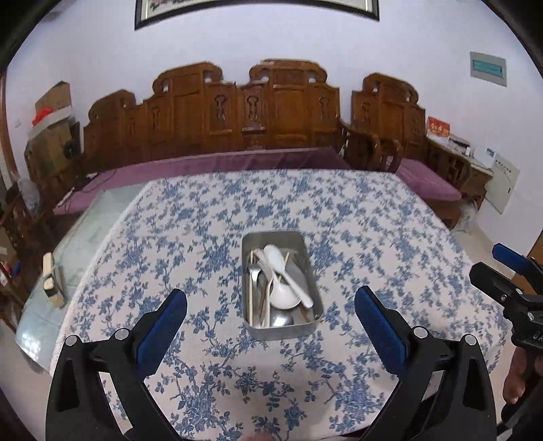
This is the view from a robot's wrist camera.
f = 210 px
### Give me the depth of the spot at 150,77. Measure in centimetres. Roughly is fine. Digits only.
103

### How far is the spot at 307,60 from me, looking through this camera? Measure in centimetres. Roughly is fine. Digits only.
106

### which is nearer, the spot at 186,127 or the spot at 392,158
spot at 392,158

